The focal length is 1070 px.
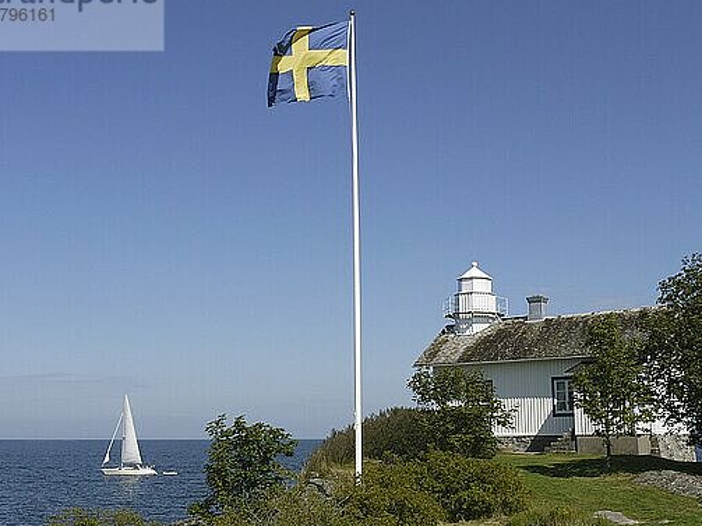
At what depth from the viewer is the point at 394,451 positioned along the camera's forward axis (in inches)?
1191

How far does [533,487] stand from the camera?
78.7 feet

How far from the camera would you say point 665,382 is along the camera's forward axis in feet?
88.3

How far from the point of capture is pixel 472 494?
20.3 metres

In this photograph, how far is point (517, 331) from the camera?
41.0m

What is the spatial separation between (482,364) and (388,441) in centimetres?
967

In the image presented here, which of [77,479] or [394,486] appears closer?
[394,486]

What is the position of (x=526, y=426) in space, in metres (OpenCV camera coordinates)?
(6.37, 5.92, 38.55)

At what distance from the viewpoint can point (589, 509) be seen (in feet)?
69.4

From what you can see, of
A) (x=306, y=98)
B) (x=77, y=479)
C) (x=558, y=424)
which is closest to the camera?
(x=306, y=98)

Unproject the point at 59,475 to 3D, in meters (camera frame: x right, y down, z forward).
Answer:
(-20.58, 14.97, 75.78)

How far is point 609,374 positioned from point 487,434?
364 cm

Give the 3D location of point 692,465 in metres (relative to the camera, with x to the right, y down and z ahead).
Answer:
(8.99, 5.32, 27.88)

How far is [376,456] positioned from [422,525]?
12447mm

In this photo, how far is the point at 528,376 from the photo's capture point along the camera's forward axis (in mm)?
38729

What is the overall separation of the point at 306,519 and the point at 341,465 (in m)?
12.5

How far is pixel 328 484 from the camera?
2429cm

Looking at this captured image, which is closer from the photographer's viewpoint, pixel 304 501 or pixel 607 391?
pixel 304 501

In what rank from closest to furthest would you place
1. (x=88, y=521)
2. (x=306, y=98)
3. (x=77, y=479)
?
(x=88, y=521) → (x=306, y=98) → (x=77, y=479)

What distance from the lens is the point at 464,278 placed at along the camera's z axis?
4604 centimetres

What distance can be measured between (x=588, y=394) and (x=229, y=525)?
13833 mm

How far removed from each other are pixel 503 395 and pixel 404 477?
65.3 ft

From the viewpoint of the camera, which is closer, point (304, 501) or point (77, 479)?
point (304, 501)
